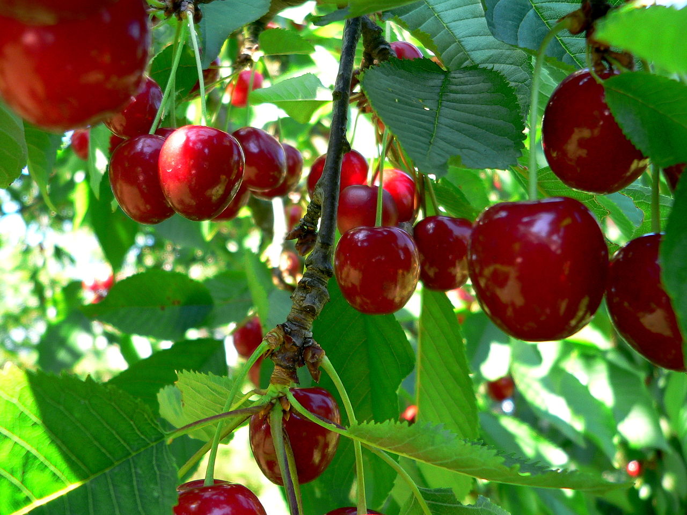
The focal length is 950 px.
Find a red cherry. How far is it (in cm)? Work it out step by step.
Pixel: (538, 267)
Edge pixels: (517, 203), (560, 338)
Apparent span = sqrt((560 - 517)^2 + (338 - 203)^2) = 142 px
True span: about 2.6 cm
Distance from the camera = focal length * true span / apparent span = 950 * 2.6 / 142 = 17.4 cm
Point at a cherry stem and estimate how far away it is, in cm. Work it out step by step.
Pixel: (536, 103)
Edge pixels: (529, 198), (558, 22)
Apparent span = sqrt((558 - 529)^2 + (198 - 22)^2) = 178 px
True span: about 3.3 cm
Distance from the camera = focal length * true span / apparent span = 950 * 3.3 / 178 = 17.6 cm
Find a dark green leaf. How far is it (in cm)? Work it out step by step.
Pixel: (446, 114)
Edge pixels: (361, 81), (520, 141)
Apparent span = sqrt((520 - 361)^2 + (141 - 81)^2) = 170 px
True span: about 3.5 cm
Distance from the camera = focal length * true span / apparent span = 950 * 3.5 / 170 = 19.6 cm
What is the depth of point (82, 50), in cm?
13.6
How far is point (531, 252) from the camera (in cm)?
16.9
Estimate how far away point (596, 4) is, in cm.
17.6
